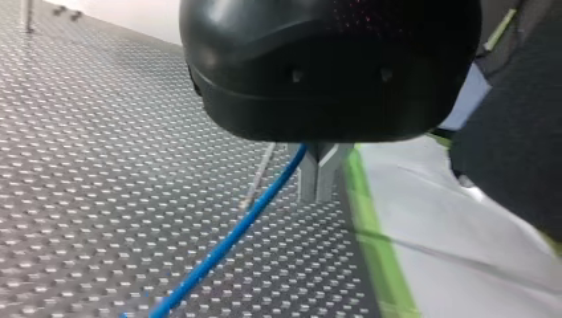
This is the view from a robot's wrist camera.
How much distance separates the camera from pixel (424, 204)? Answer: About 68.3 cm
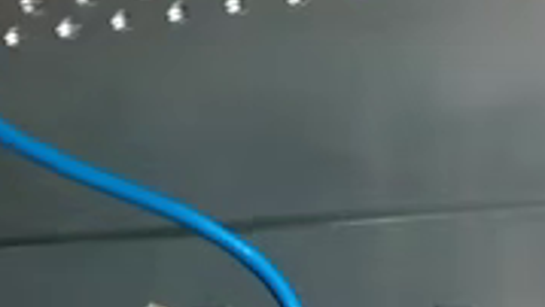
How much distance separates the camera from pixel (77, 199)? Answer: About 31.7 cm
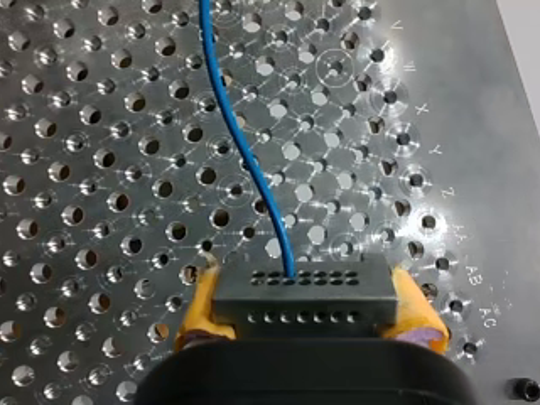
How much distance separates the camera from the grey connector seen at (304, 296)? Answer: About 10.0 cm
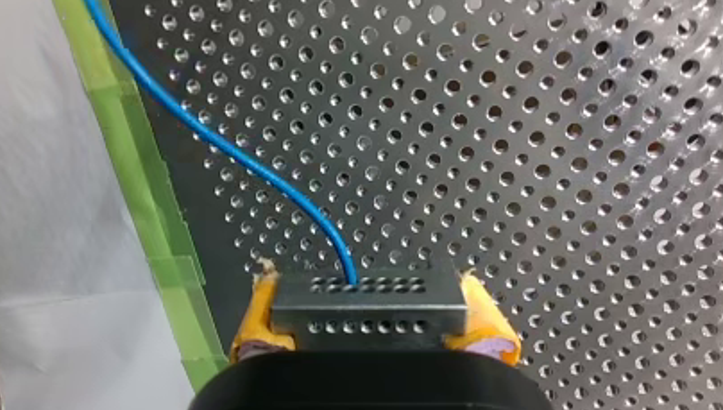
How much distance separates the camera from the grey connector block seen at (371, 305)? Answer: About 10.9 cm
